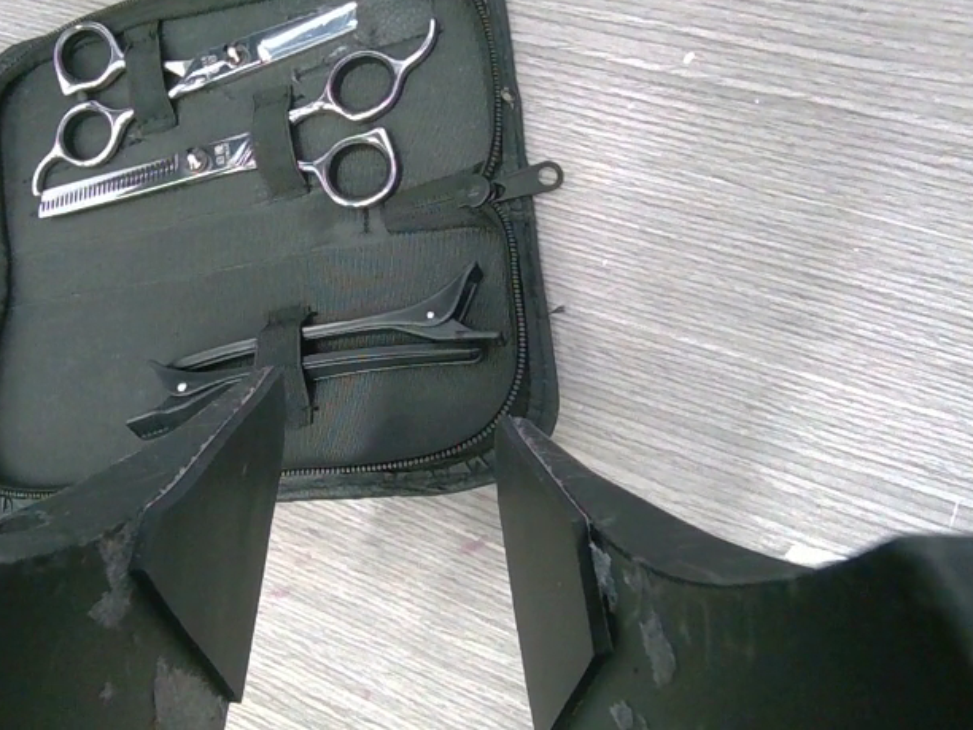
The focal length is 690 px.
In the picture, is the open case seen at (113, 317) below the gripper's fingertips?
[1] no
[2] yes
1
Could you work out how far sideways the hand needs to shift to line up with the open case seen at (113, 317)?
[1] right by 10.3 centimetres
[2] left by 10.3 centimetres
2
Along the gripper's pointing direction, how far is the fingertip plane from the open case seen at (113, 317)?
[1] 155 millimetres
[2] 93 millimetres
2
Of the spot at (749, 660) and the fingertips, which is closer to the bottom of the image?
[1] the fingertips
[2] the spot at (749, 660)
2
